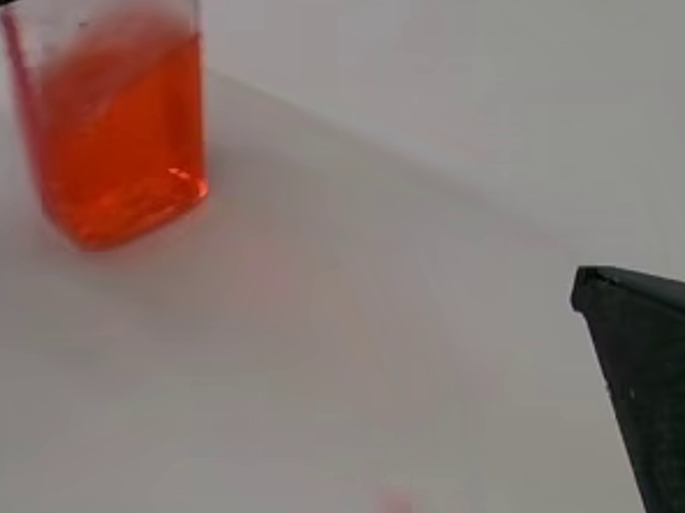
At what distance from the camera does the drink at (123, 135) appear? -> About 27.5 cm
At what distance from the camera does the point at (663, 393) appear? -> About 9.2 cm
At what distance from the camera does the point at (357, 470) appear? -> About 23.8 cm
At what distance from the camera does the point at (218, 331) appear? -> About 26.8 cm
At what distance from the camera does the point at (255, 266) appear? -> About 28.7 cm
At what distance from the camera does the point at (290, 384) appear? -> About 25.6 cm
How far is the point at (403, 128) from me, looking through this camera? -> About 33.8 cm
